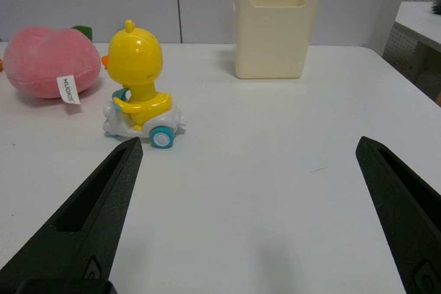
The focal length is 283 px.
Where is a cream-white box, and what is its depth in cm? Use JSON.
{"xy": [271, 39], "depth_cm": 42.7}
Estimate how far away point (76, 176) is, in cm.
27.9
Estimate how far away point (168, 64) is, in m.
0.513
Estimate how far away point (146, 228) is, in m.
0.229
